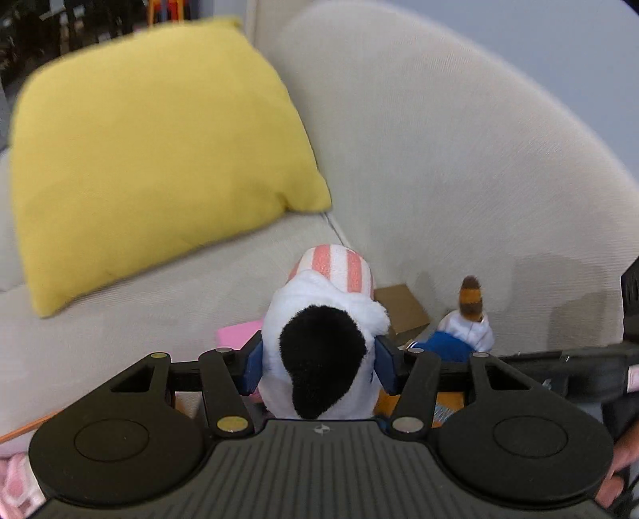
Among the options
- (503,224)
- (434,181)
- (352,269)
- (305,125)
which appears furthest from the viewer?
(305,125)

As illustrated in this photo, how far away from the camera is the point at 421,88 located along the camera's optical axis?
0.261 metres

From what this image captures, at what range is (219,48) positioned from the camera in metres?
0.313

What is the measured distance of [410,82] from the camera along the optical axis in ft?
0.880

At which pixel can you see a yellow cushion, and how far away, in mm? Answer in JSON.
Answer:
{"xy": [152, 151], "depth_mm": 275}

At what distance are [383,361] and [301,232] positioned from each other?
11.46 inches

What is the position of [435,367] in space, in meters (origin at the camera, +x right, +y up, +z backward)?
(0.037, -0.033, -0.087)

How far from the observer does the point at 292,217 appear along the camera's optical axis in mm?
402

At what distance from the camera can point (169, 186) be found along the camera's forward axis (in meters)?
0.288

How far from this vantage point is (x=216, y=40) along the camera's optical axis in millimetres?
314

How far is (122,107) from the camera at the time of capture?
25.5cm

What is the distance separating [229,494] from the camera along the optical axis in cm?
3.9

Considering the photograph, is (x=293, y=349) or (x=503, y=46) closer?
(x=293, y=349)

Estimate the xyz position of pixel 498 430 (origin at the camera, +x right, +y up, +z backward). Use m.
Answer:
(0.041, -0.038, -0.050)

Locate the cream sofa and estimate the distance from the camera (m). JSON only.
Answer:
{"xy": [439, 160], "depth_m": 0.274}

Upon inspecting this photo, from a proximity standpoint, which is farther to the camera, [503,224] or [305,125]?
[305,125]

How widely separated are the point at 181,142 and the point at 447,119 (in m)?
0.289

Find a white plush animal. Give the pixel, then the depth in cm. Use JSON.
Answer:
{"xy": [319, 359], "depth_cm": 12.5}

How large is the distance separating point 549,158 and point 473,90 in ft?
0.319

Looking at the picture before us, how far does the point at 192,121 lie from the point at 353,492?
364 mm
